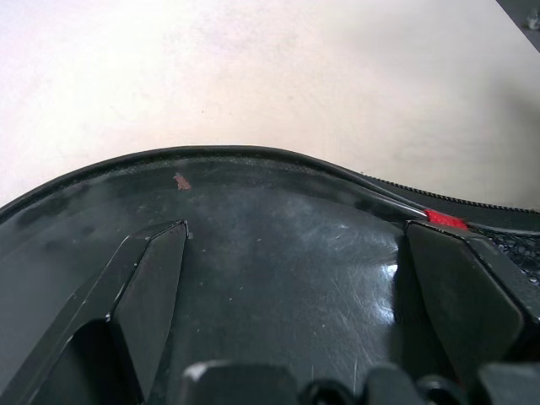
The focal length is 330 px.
Of the pair point (126, 105) and point (329, 336), the one farther out is point (126, 105).
Of the pair point (289, 300) and point (85, 153), the one farther out is point (85, 153).
Of the pair point (440, 228) and point (216, 104), the one farther out is point (216, 104).
From point (329, 336) to point (216, 104) it is 11 centimeters.
Point (104, 214) is at a depth of 11 centimeters.
As the crow flies, point (289, 300) to point (104, 214) is 7 centimeters.
